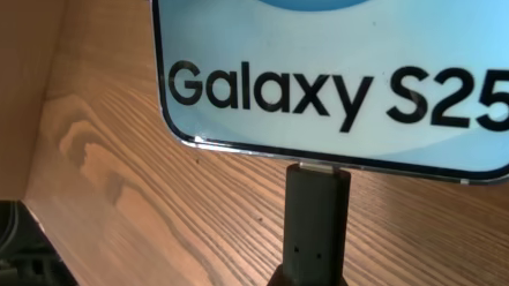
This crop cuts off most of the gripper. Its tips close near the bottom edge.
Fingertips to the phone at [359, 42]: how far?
2.5 in

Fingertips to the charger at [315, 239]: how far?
1.0 in

